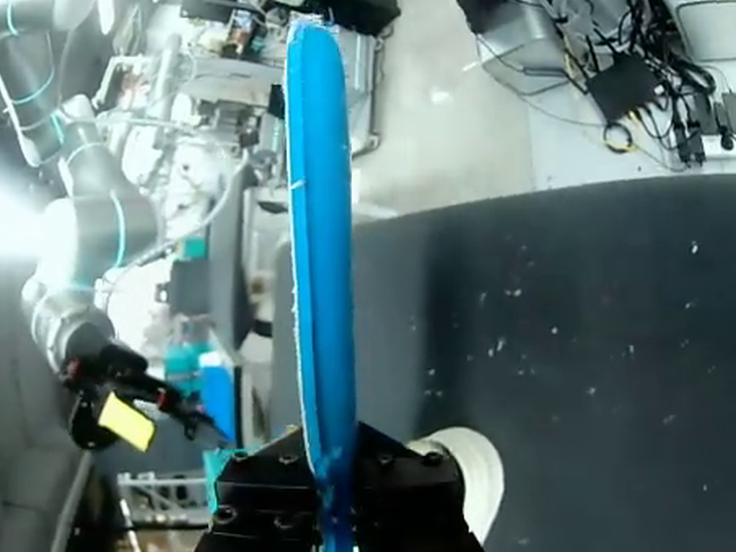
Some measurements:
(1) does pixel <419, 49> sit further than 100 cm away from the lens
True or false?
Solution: True
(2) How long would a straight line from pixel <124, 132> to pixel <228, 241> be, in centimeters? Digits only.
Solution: 66
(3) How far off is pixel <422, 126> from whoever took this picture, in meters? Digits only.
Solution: 1.45
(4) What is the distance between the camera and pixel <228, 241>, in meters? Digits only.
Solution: 1.35
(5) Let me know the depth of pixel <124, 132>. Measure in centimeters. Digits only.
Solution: 101
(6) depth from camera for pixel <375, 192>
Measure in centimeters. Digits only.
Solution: 178
